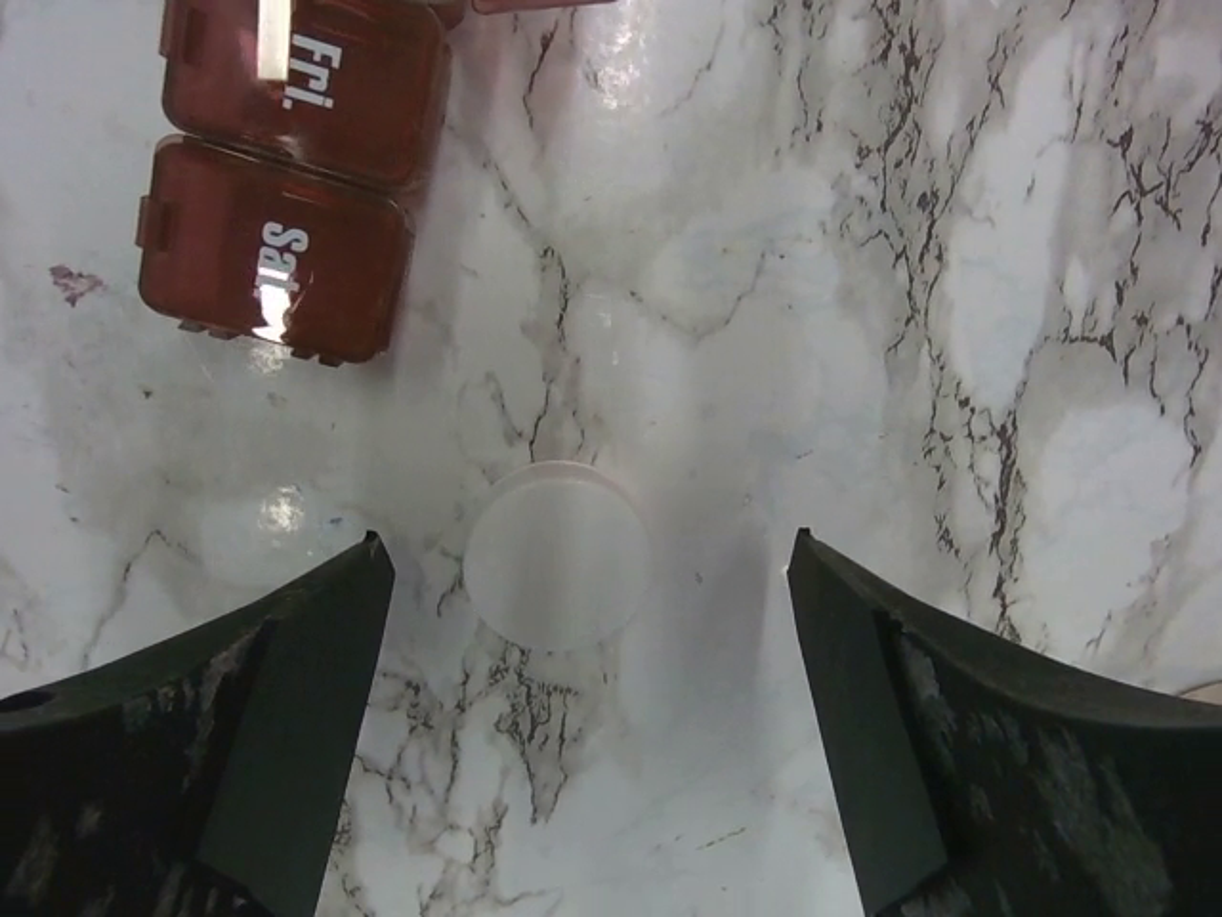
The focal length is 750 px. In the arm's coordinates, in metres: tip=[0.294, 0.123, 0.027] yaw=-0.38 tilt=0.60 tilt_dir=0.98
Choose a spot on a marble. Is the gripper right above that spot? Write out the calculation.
Marble: pixel (860, 272)
Where the gripper would land: (583, 553)
Error right in the image: about 0.059 m
Error up in the image: about 0.055 m
Image right, in the arm's axes = (cos(yaw), sin(yaw)) = (cos(-0.38), sin(-0.38)) = (0.929, -0.371)
Image up, in the arm's axes = (-sin(yaw), cos(yaw)) = (0.371, 0.929)
Move = error right * image right + error up * image up = 0.059 * (0.929, -0.371) + 0.055 * (0.371, 0.929) = (0.075, 0.029) m
Target = tip + move = (0.294, 0.123) + (0.075, 0.029) = (0.369, 0.152) m
Distance to move = sqrt(0.075^2 + 0.029^2) = 0.080 m
Lined up (within 0.02 m)? 0.080 >= 0.02, so no
